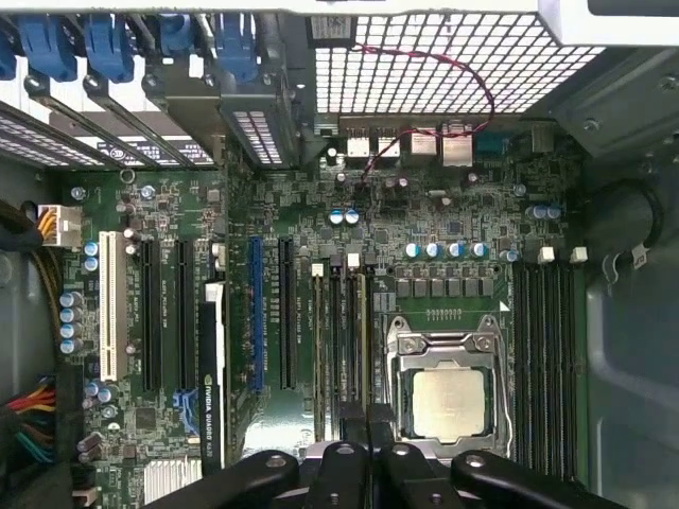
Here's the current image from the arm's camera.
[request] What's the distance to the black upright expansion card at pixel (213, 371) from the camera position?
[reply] The camera is 18.6 cm from the black upright expansion card at pixel (213, 371).
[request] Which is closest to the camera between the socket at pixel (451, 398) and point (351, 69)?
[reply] Going with point (351, 69).
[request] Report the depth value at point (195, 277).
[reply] About 25.3 cm.
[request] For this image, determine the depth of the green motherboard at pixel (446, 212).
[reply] The green motherboard at pixel (446, 212) sits about 26.1 cm away.
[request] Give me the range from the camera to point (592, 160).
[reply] Its depth is about 25.5 cm.
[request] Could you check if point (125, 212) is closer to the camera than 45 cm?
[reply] Yes.
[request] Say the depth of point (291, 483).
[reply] The depth is 10.3 cm.
